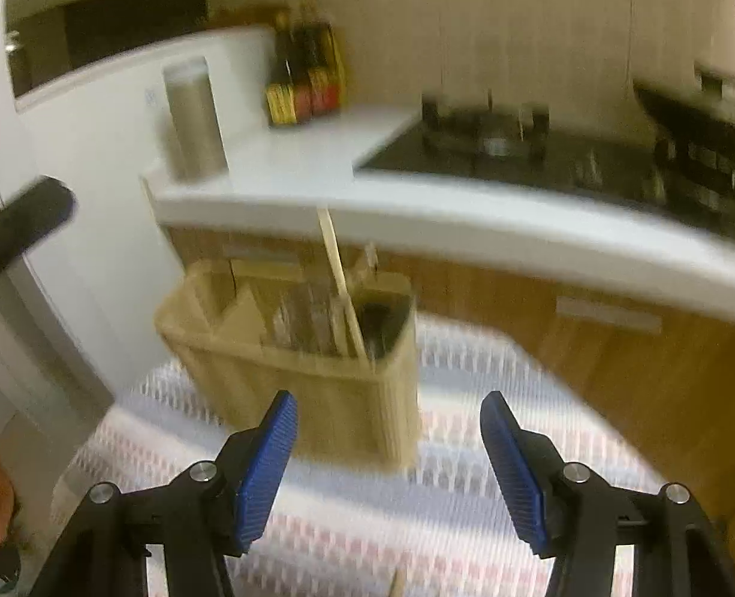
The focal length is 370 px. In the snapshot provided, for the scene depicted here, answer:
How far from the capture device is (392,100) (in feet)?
2.81

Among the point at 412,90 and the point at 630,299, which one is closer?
the point at 630,299

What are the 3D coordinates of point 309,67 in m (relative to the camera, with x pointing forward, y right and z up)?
(0.719, -0.139, 0.527)

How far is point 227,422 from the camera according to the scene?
32.7 centimetres

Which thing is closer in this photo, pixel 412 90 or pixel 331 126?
pixel 331 126

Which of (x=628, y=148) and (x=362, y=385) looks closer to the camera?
(x=362, y=385)

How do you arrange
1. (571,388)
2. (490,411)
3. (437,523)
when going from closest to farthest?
1. (490,411)
2. (437,523)
3. (571,388)

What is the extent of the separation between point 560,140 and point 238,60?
2.210ft

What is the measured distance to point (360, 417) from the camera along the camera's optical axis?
0.22 metres

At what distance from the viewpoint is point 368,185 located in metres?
0.45

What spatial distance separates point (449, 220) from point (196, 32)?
87.5 centimetres

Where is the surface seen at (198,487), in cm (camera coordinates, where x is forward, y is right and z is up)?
(6.7, -3.7, -4.1)

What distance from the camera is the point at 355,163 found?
517 mm

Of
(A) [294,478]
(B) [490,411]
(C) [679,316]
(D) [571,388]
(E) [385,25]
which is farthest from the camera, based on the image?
(E) [385,25]

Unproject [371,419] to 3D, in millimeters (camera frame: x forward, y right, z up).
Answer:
(222, 2, -75)

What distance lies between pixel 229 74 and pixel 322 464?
2.424ft

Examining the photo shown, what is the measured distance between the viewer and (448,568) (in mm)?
213

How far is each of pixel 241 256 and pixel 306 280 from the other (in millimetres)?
334

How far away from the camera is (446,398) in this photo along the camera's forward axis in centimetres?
32.9

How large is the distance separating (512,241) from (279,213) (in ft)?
0.93

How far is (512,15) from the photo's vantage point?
0.61 m

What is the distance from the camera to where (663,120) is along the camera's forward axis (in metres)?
0.41

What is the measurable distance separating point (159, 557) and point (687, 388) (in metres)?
0.68
